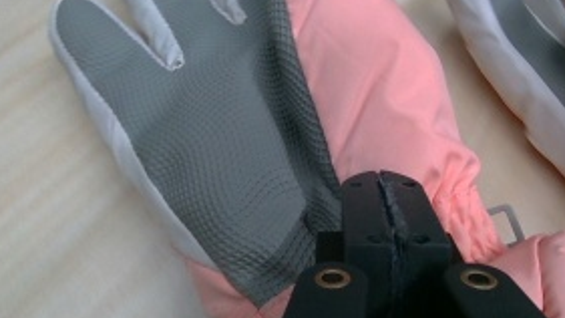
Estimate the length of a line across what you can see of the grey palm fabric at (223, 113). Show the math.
Physical span ≈ 6.3 cm
Endpoints: (110, 144), (306, 92)
Span in the image = √((306 − 110)² + (144 − 92)²) = 203 px
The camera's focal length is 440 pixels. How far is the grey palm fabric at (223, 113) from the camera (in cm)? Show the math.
Depth = focal length × physical span ÷ span in the image = 440 × 6.3 ÷ 203 = 13.7 cm
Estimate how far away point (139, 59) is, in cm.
15.7
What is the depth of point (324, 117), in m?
0.14
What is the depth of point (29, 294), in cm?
12.7
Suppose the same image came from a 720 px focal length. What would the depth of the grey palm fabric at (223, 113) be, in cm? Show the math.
Depth = focal length × physical span ÷ span in the image = 720 × 6.3 ÷ 203 = 22.3 cm
